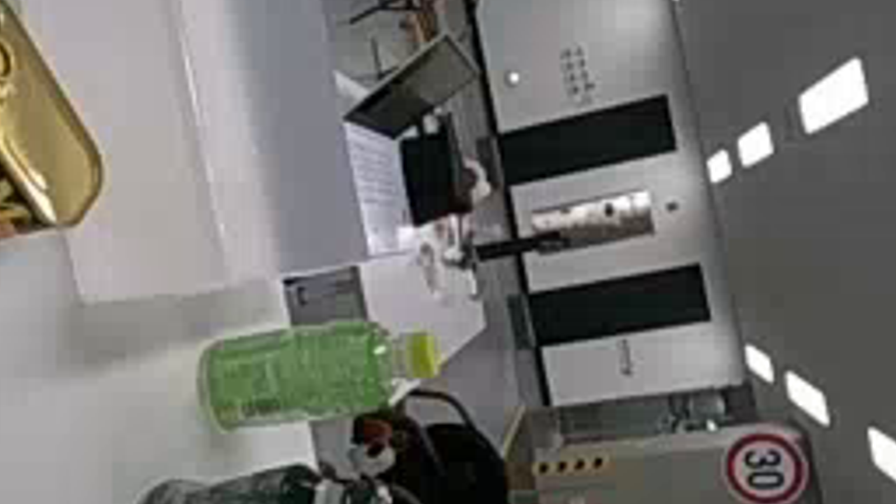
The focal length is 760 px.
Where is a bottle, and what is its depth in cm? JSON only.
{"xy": [320, 372], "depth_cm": 48.6}
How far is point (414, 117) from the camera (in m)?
1.576
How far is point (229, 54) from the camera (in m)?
0.622
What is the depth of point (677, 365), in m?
7.655
